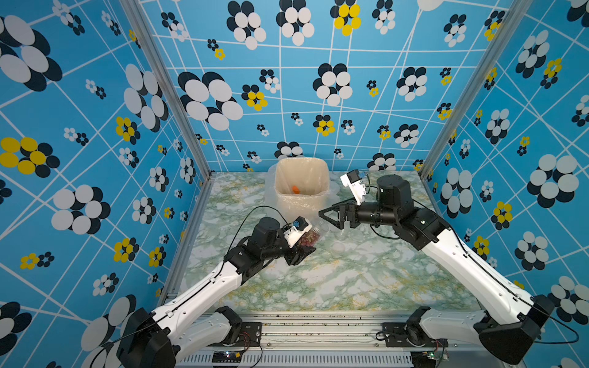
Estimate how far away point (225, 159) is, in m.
1.21
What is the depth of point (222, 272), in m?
0.52
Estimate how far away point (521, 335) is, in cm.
37.1
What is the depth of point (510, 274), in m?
0.75
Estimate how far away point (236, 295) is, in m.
0.84
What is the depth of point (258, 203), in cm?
110.0
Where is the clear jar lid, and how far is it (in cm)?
(337, 247), 96.0 cm
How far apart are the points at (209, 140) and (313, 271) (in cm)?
78.4
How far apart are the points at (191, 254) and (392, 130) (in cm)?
105.7
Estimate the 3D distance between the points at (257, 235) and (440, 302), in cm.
72.1
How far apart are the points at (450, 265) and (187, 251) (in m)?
0.95
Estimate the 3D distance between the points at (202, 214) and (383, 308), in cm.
87.8
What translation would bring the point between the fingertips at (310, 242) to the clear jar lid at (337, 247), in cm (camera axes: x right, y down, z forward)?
12.5, 6.4, 20.6
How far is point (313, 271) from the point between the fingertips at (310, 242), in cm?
20.3
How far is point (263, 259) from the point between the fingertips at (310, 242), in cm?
20.5
